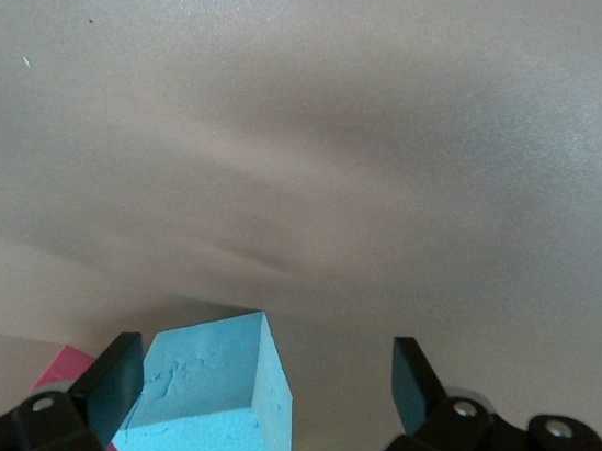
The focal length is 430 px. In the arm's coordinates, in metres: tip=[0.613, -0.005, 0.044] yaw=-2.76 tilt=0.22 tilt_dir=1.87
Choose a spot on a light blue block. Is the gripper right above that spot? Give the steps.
Light blue block: at (215, 398)
Going straight down, the gripper lands at: (276, 291)
Gap right in the picture ≈ -0.022 m
Gap up in the picture ≈ -0.018 m
Picture right, in the arm's axes = (cos(yaw), sin(yaw)) = (cos(-2.76), sin(-2.76)) = (-0.928, -0.372)
Picture up, in the arm's axes = (-sin(yaw), cos(yaw)) = (0.372, -0.928)
Move = gap right × picture right + gap up × picture up = -0.022 × (-0.928, -0.372) + (-0.018) × (0.372, -0.928) = (0.014, 0.025) m
New position = tip + move = (0.613, -0.005) + (0.014, 0.025) = (0.627, 0.020) m
Distance to move = √(0.014² + 0.025²) = 0.029 m
Lined up (within 0.02 m)? 0.029 ≥ 0.02, so no
